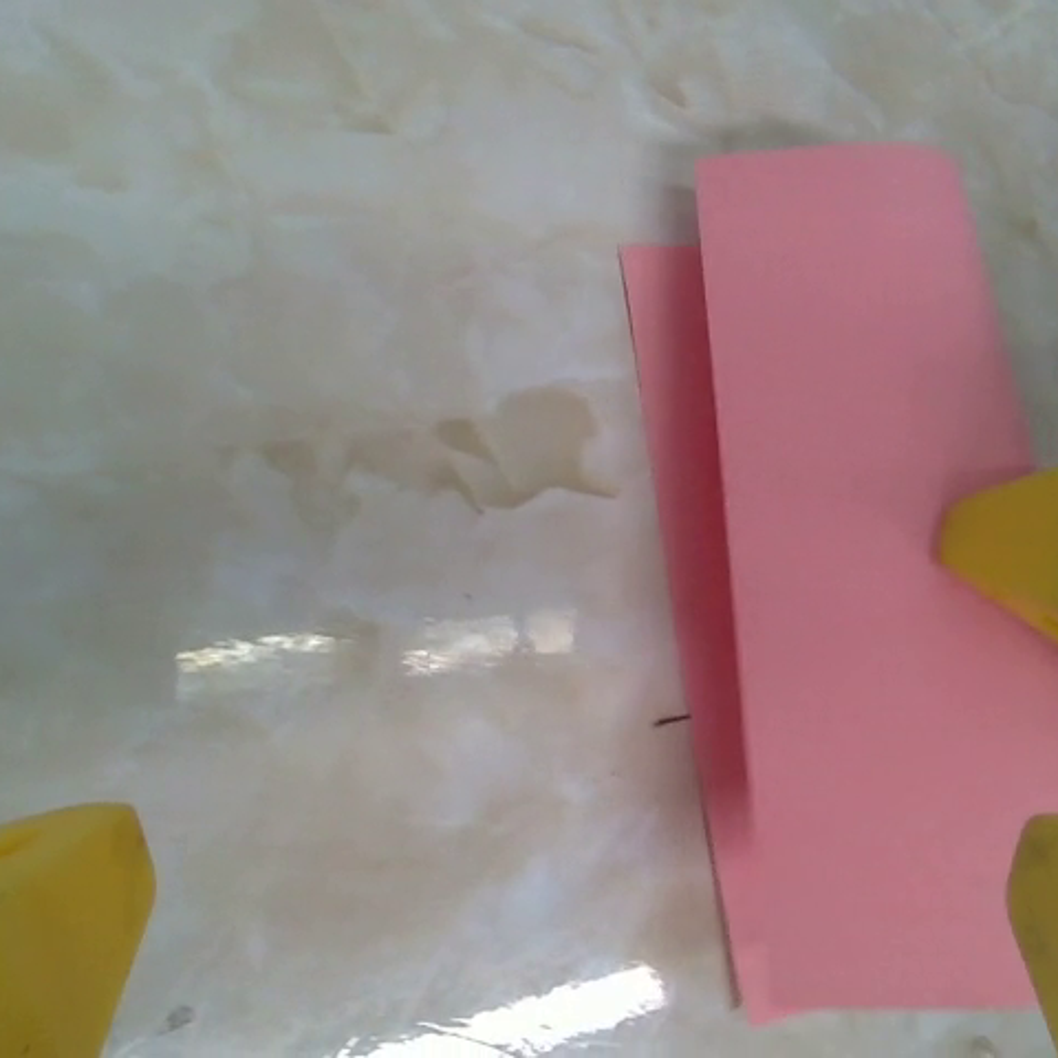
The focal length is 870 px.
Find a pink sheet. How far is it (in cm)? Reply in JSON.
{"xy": [893, 726], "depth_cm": 16.9}
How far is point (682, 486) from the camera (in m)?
0.21
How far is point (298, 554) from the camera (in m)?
0.17
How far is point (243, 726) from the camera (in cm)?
16.0
